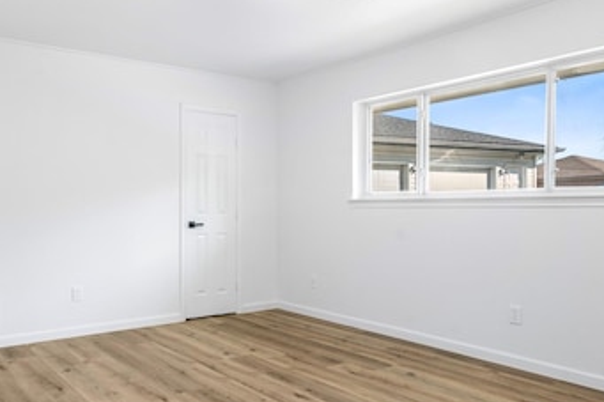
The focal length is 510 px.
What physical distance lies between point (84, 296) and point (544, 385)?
3.58 m

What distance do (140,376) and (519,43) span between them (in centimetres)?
357

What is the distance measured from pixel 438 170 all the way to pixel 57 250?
3.40 meters

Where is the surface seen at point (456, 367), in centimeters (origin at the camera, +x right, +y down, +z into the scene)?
(106, 120, 393)

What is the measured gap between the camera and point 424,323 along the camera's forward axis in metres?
4.55

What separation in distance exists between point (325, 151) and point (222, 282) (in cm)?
177

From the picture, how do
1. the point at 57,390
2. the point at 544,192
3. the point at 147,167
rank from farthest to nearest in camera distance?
the point at 147,167, the point at 544,192, the point at 57,390

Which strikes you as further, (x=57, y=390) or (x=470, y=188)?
(x=470, y=188)

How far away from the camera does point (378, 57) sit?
493 cm

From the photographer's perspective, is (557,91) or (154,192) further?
(154,192)

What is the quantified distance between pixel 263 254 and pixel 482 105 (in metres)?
2.68

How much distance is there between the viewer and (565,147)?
3.98 meters

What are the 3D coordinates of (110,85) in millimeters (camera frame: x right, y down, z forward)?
(-1816, -1093, 4559)

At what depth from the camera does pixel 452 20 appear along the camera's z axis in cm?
417

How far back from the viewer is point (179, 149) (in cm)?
507

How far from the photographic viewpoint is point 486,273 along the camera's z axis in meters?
4.20

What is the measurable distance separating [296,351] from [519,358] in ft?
5.16

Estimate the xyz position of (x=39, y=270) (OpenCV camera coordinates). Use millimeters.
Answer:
(-2276, 602, 4037)

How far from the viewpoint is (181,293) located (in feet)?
16.6

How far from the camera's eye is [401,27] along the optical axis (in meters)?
4.26

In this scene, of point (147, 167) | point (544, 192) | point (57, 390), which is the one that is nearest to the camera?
point (57, 390)

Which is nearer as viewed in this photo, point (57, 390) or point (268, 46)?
point (57, 390)

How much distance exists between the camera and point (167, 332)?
4.57 meters
